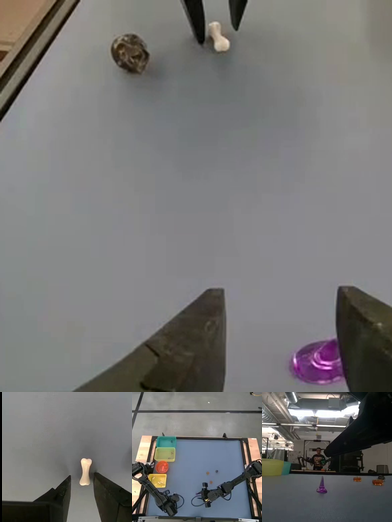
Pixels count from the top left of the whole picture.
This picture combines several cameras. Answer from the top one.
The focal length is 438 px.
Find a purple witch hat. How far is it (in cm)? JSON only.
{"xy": [319, 362], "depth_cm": 14.8}
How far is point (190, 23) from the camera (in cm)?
25.7
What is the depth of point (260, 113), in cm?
22.9
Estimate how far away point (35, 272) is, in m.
0.17
